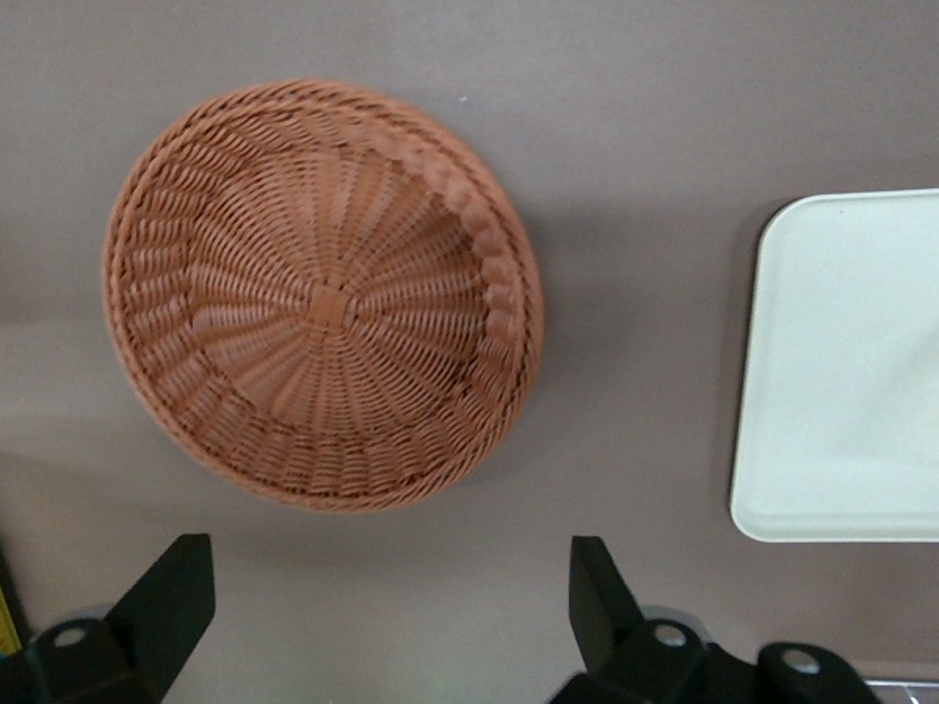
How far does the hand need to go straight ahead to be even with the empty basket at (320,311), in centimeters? 28.4 cm.
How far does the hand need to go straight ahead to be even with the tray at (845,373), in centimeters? 26.8 cm.
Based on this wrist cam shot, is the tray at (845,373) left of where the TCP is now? No.
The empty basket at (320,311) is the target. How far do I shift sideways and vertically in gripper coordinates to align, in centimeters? Left: 7.3 cm, then up: 3.4 cm.
